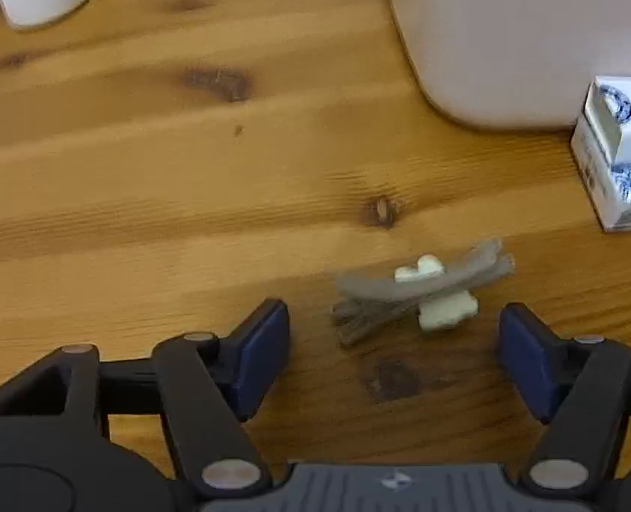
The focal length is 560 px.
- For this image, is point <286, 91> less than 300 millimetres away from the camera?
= yes
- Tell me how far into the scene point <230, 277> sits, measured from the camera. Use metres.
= 0.190
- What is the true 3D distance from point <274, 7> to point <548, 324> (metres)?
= 0.232
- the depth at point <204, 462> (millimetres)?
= 70
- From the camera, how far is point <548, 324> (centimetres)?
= 16.8
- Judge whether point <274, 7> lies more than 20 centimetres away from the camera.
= yes
